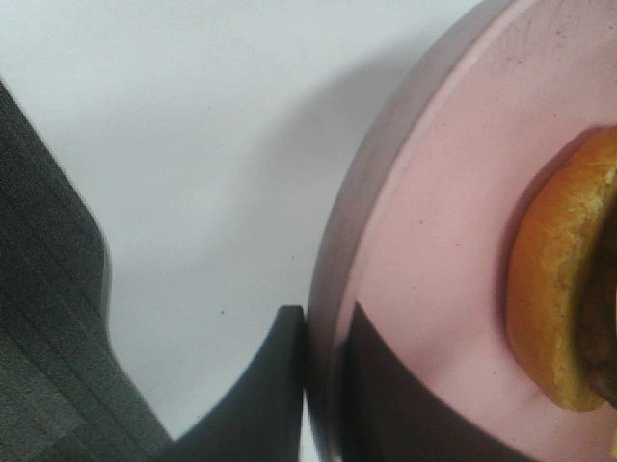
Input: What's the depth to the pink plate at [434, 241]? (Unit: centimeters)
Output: 13.3 cm
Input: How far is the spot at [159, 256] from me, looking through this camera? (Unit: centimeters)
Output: 22.0 cm
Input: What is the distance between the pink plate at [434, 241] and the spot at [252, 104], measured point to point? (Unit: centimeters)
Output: 12.2 cm
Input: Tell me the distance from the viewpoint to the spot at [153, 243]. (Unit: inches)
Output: 8.5 in
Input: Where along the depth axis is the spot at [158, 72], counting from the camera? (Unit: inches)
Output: 7.8 in
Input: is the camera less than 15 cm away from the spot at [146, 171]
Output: No
